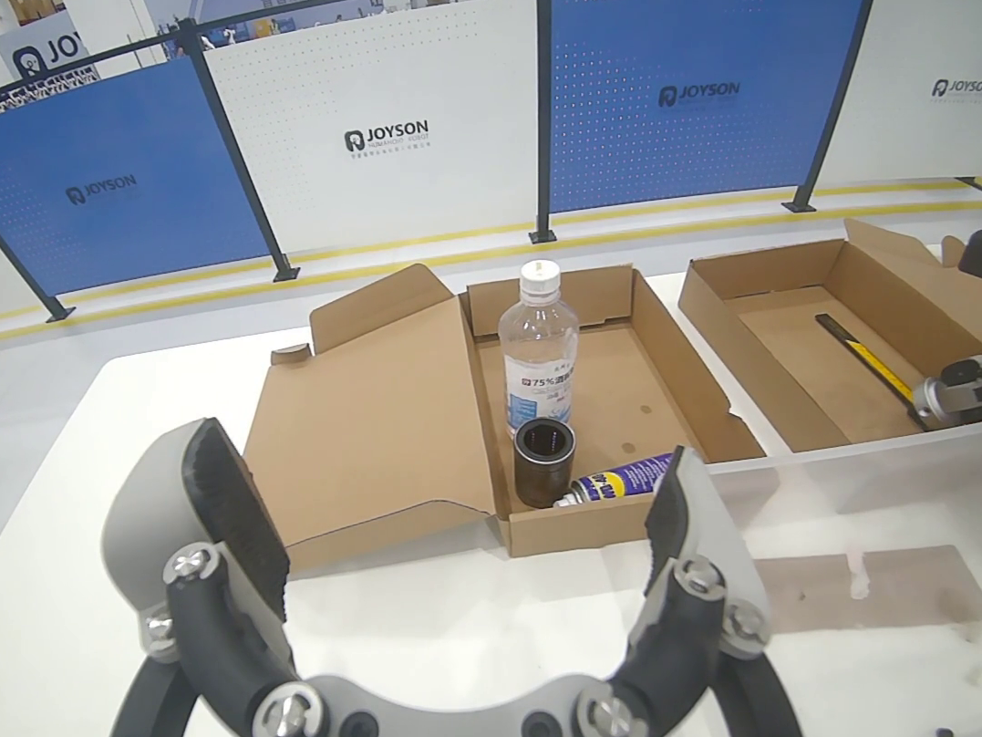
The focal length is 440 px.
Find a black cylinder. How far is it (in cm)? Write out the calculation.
Position in the image: (542, 461)
Opposite edges: (513, 463), (573, 463)
Apparent span = 573 - 513 = 60 px
True span ≈ 4.7 cm
Distance = focal length * true span / apparent span = 440 * 4.7 / 60 = 34.5 cm
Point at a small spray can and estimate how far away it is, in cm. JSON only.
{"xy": [620, 485], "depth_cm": 35.5}
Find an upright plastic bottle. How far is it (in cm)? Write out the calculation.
Position in the image: (538, 355)
Opposite edges: (531, 261), (547, 417)
Apparent span = sqrt((547 - 531)^2 + (417 - 261)^2) = 157 px
True span ≈ 13.5 cm
Distance = focal length * true span / apparent span = 440 * 13.5 / 157 = 37.8 cm
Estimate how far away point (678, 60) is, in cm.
185.2
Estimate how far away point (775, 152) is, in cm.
214.7
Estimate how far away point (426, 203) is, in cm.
229.8
